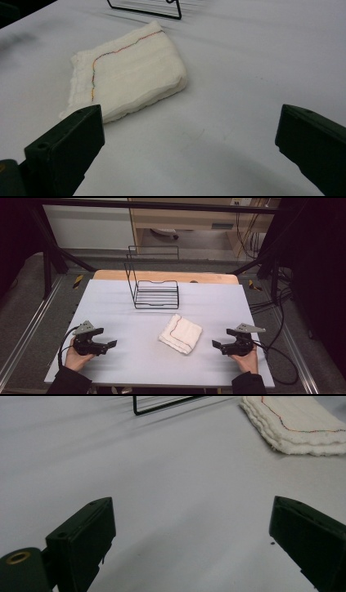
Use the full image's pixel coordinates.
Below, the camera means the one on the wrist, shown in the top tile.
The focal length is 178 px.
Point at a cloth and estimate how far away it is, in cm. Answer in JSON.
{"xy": [128, 77], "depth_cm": 19.6}
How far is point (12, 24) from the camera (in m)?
0.494
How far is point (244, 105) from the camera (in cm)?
16.1
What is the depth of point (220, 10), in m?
0.278
